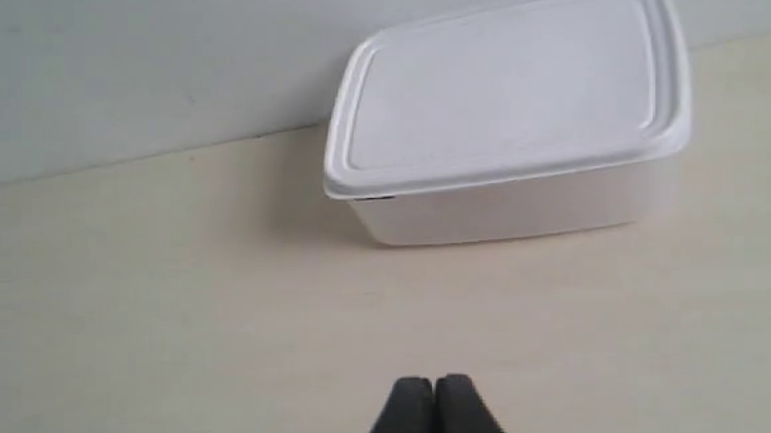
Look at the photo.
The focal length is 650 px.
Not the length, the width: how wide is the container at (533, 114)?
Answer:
The container at (533, 114) has a width of 0.185 m.
